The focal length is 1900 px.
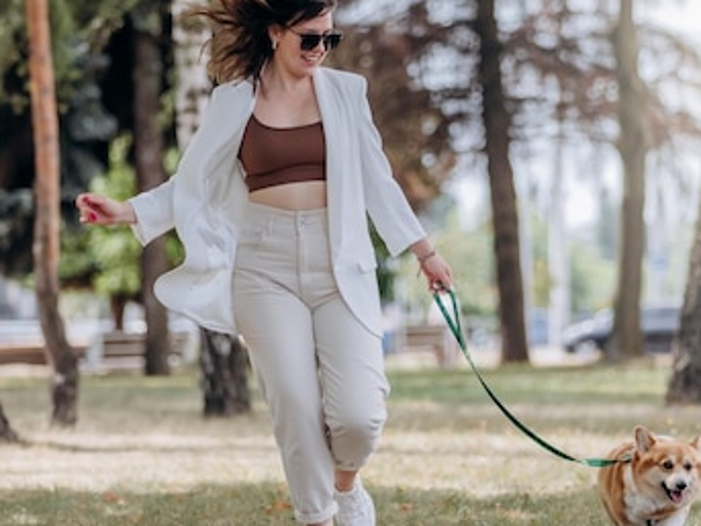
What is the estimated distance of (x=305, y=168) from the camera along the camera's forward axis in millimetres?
7050

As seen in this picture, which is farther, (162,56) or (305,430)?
(162,56)

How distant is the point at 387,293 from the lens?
130 feet

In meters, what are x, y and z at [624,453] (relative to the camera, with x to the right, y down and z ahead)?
(1.15, 0.80, 7.95)

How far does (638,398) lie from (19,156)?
17495 millimetres

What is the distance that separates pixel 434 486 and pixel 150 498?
1694mm

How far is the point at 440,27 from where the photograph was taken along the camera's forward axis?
101 ft

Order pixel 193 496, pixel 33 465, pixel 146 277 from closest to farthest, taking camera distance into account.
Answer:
pixel 193 496 < pixel 33 465 < pixel 146 277

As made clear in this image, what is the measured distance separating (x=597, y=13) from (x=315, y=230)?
23873mm

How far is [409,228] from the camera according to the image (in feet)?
23.8

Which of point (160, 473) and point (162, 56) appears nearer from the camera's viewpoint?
point (160, 473)

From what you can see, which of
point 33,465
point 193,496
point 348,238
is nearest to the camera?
point 348,238

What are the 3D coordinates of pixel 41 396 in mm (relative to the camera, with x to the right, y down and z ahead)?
(-3905, 1682, 24119)

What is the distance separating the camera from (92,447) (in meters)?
15.1

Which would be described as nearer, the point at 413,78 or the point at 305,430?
the point at 305,430

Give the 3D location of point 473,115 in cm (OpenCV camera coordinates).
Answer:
(201, -241, 3115)

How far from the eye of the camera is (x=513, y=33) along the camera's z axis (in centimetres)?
3056

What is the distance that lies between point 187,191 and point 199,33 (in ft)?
34.3

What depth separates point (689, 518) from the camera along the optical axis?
915 cm

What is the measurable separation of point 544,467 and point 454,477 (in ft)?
2.67

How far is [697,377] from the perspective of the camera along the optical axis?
61.4ft

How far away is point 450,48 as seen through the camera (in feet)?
102

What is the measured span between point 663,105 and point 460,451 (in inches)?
692
